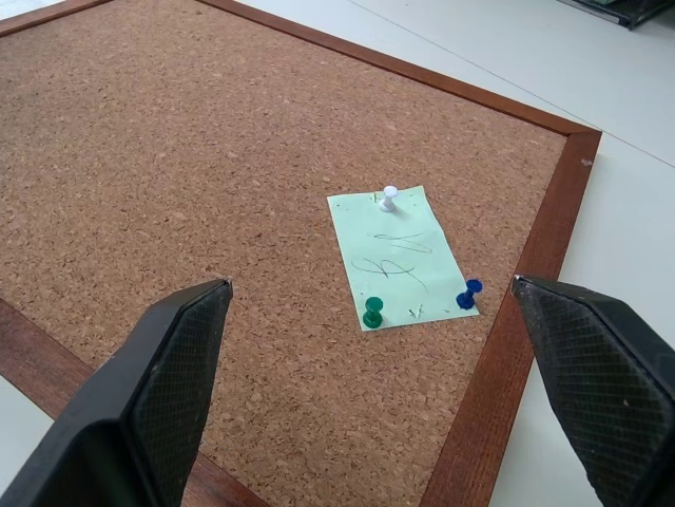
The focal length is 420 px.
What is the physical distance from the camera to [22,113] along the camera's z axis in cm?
23.0

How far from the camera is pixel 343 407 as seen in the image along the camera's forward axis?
143 mm

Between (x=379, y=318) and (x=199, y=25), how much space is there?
0.922 ft

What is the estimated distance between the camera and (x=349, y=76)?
0.286 m

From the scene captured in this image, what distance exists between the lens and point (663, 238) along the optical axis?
0.231 meters

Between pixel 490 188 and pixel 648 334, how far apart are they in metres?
0.165

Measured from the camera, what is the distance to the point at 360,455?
134 mm

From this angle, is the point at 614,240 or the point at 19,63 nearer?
the point at 614,240

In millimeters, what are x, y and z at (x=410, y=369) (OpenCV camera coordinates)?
(29, 42, 154)

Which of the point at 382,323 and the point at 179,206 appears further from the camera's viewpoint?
the point at 179,206

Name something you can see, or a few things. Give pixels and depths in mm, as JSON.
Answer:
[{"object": "blue pushpin", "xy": [469, 295], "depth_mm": 170}, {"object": "green note", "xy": [398, 257], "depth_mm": 187}, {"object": "white pushpin", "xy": [389, 196], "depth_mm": 198}, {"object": "green pushpin", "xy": [374, 313], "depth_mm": 162}]

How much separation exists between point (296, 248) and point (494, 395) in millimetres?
98

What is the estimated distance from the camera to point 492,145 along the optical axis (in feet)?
0.818

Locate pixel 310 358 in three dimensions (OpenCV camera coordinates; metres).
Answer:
(-0.008, 0.038, 0.153)

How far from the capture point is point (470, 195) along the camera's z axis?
0.218 m

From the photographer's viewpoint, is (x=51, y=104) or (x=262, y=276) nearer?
(x=262, y=276)

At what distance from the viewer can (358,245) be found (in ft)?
0.621
